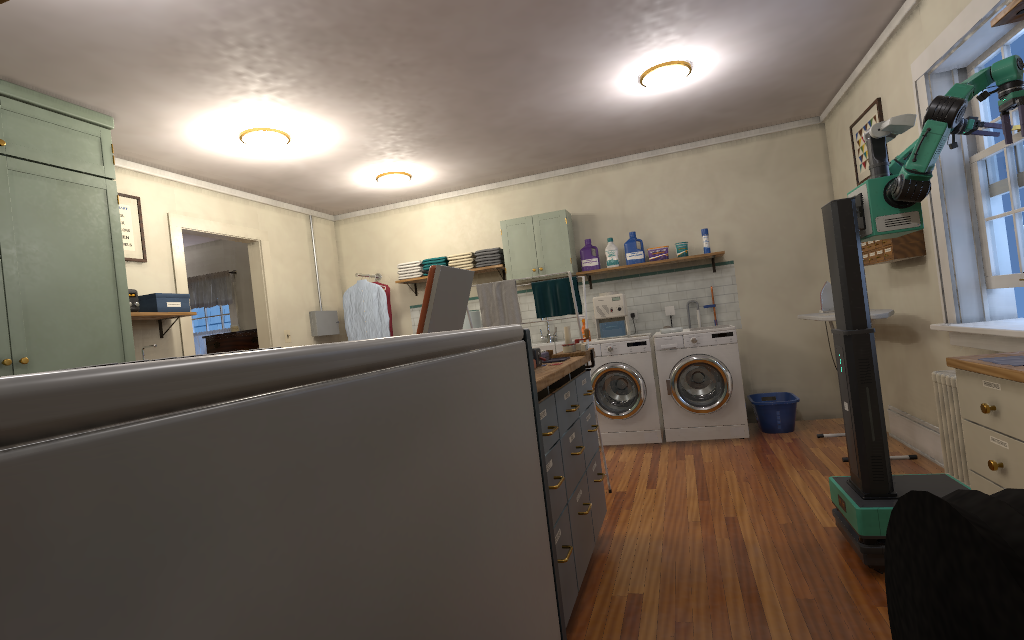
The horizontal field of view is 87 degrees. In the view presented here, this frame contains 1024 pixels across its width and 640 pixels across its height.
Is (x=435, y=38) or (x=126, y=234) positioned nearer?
(x=435, y=38)

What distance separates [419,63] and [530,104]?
0.897 metres

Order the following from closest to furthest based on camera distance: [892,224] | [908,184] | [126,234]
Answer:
[908,184] < [892,224] < [126,234]

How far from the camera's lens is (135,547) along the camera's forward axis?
0.106 meters

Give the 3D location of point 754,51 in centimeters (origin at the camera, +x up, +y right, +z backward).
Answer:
(152.2, 137.5, -305.5)

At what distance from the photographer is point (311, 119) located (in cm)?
325.1

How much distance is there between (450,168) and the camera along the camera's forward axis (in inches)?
178.50

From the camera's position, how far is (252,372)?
14.0 cm

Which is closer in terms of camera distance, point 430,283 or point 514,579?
point 514,579

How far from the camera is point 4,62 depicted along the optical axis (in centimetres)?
231.5

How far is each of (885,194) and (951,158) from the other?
1.049m

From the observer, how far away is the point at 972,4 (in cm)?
217.3

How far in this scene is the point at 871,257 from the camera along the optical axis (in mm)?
3242

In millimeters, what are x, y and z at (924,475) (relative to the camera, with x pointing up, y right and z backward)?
(-633, 1679, -2193)

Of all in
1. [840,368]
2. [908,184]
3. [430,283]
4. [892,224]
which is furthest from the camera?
[840,368]

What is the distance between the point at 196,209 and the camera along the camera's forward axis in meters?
4.041

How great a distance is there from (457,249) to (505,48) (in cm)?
271.6

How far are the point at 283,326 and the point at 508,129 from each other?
8.638ft

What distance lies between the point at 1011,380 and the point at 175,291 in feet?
14.420

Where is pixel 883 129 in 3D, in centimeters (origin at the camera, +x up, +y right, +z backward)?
(71.5, 139.4, -202.2)

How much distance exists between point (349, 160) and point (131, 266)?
1.609 metres

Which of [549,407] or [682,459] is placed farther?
[682,459]

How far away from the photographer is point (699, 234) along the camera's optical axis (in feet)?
15.160
